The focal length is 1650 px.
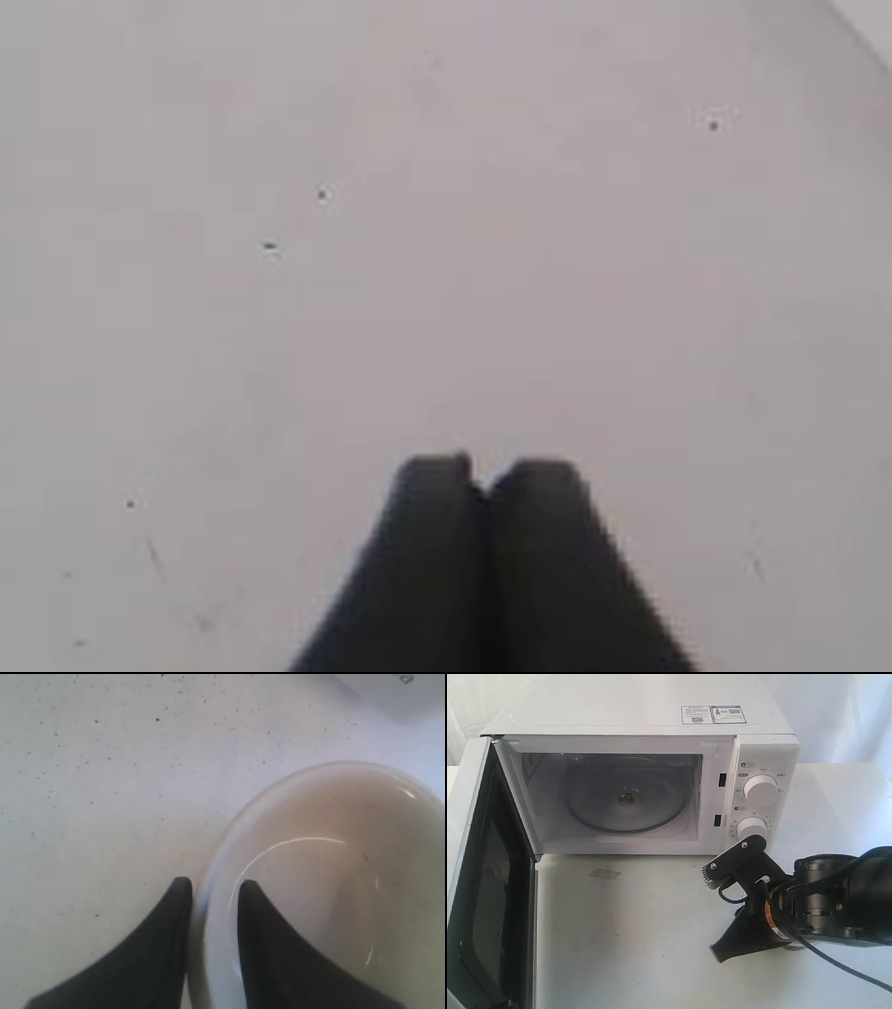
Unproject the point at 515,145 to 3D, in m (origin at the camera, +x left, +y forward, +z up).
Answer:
(-0.014, 0.332, 0.038)

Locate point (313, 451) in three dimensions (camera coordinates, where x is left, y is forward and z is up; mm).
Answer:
(23, 292, -20)

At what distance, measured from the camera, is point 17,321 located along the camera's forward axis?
32.8cm

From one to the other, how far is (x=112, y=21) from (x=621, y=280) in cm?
15.4

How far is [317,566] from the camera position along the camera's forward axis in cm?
27.7

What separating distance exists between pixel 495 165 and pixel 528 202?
14mm

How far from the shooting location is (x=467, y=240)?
31.8 centimetres

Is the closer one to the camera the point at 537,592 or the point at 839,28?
the point at 537,592

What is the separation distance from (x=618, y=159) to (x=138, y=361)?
100 mm

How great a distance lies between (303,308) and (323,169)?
0.037m

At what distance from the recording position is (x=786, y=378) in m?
0.282

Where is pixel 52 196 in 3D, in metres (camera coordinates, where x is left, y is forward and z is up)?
(0.084, 0.351, 0.030)

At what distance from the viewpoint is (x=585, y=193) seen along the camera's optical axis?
320mm

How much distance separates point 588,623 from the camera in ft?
0.307

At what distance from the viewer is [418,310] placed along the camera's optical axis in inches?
12.15

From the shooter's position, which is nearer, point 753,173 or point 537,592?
point 537,592

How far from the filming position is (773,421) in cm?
27.7

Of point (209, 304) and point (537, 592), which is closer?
point (537, 592)

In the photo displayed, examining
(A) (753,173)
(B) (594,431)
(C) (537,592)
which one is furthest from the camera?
(A) (753,173)

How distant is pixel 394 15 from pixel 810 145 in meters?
0.104

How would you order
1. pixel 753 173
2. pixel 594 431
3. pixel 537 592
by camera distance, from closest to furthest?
pixel 537 592, pixel 594 431, pixel 753 173

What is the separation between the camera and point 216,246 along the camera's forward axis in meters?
0.331

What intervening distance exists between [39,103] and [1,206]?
0.034 meters
